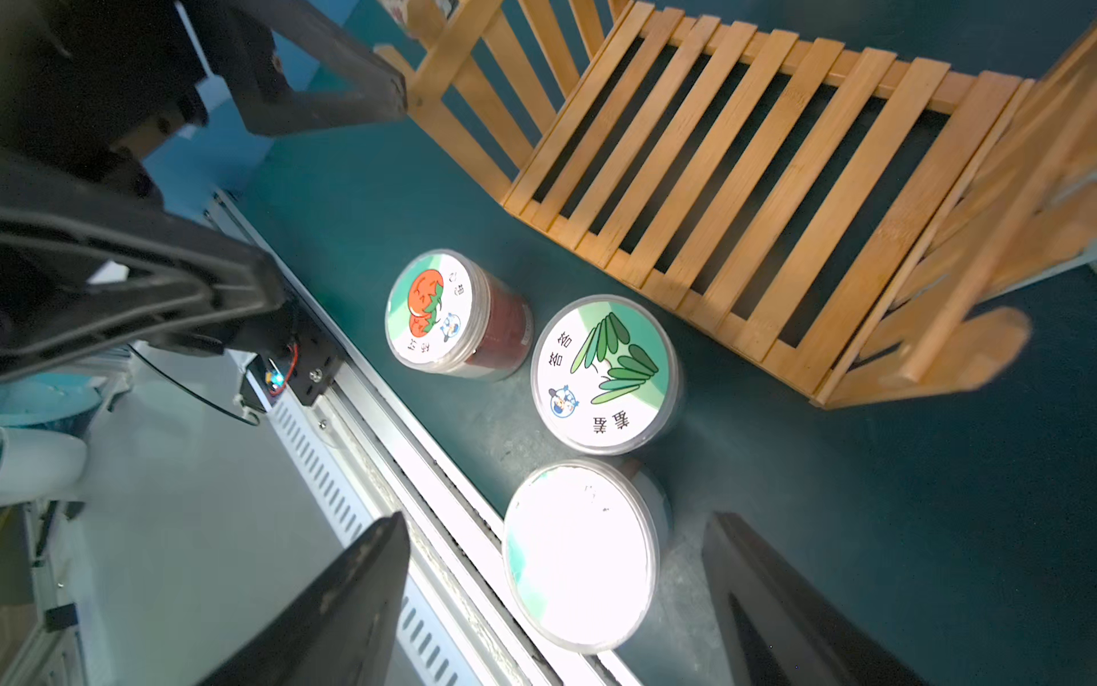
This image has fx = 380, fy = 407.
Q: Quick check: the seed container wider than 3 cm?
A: yes
